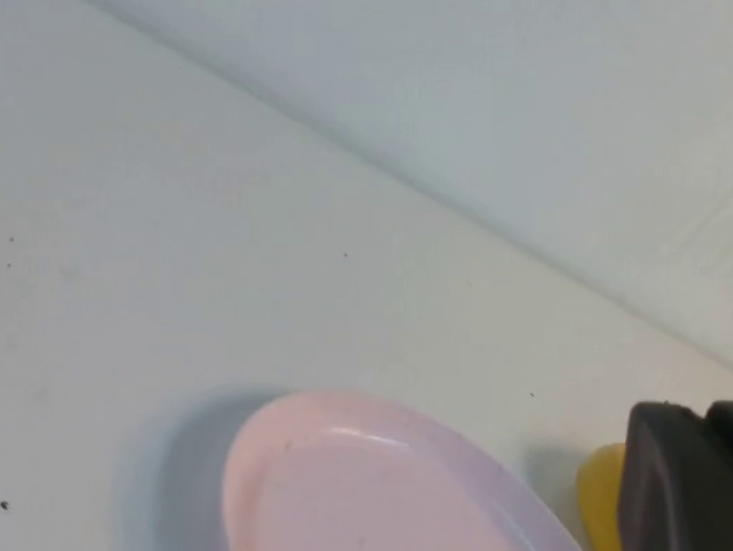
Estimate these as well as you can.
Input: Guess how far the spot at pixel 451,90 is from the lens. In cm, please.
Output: 68.1 centimetres.
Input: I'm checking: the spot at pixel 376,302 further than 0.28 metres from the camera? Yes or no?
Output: Yes.
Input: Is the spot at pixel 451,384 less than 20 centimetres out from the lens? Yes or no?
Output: No.
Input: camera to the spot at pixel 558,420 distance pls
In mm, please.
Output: 527 millimetres.
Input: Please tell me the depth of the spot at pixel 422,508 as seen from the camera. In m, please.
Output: 0.373 metres.
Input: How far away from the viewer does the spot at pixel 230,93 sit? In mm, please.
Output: 676 millimetres.
